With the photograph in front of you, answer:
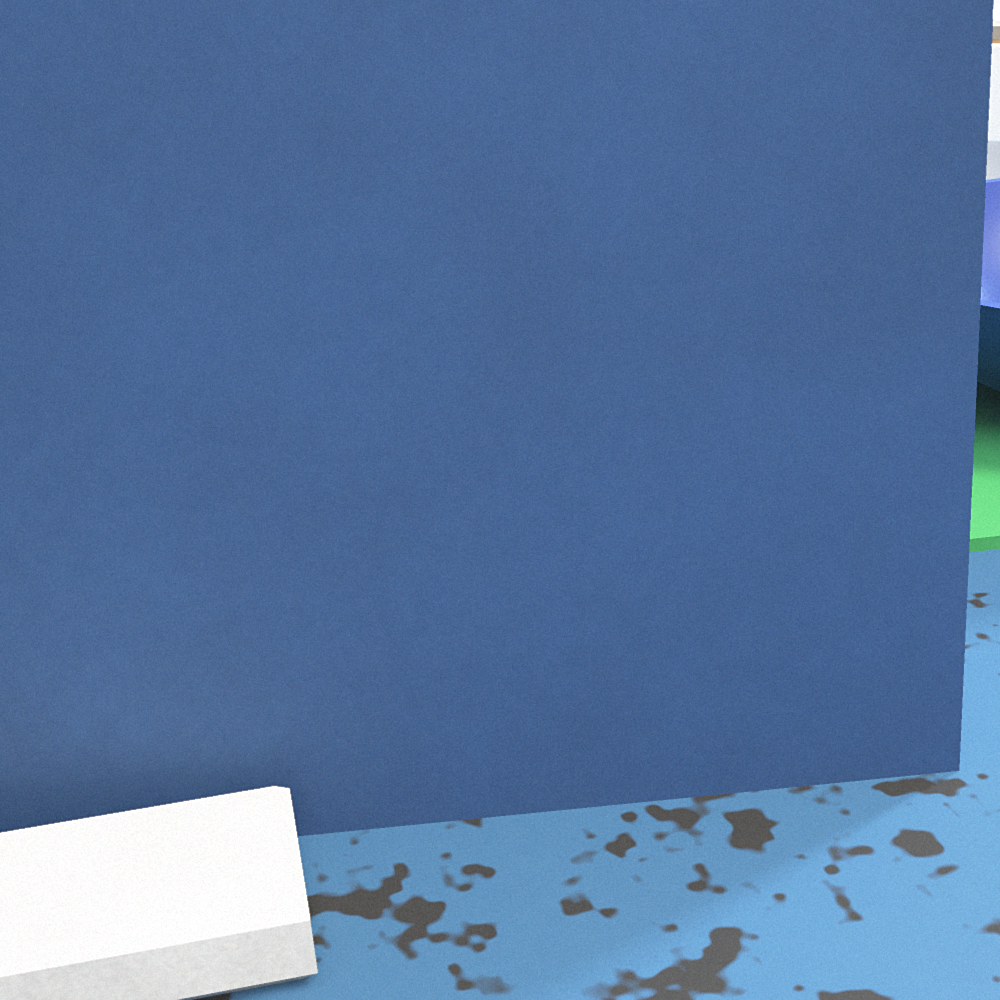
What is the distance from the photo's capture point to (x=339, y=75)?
0.19m

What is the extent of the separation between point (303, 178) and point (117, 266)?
25 mm

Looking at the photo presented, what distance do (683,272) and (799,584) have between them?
0.05m

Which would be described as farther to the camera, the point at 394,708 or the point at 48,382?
the point at 394,708

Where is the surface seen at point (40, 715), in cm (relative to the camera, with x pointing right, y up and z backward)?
(-6.2, -2.9, -22.2)

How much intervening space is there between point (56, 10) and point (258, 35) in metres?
0.02

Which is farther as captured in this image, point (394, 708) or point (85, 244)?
point (394, 708)

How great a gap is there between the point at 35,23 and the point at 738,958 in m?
0.14

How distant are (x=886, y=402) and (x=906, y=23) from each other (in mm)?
48

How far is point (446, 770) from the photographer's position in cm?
23.0

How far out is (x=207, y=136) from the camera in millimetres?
194

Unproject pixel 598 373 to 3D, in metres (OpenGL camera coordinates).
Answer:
(0.013, 0.016, -0.209)

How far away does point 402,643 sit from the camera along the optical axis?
22.2 cm

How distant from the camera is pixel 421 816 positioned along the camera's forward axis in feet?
0.76

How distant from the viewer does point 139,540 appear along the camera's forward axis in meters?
0.21

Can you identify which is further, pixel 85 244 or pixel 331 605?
pixel 331 605

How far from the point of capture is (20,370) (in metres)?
0.20

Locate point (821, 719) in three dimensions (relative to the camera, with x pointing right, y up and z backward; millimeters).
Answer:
(45, -31, -231)

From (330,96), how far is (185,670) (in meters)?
0.08

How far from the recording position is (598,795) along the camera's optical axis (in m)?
0.23

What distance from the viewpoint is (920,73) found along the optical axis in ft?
0.65
